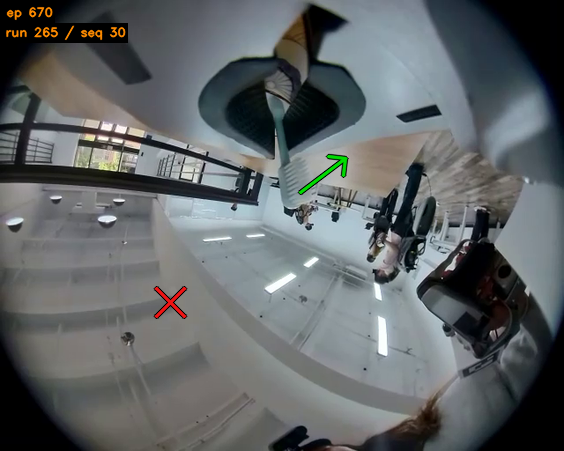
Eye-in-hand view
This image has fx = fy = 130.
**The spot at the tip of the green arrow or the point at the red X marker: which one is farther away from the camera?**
The more distant is the point at the red X marker.

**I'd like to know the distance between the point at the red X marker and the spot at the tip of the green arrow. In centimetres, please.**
The distance is about 429 centimeters.

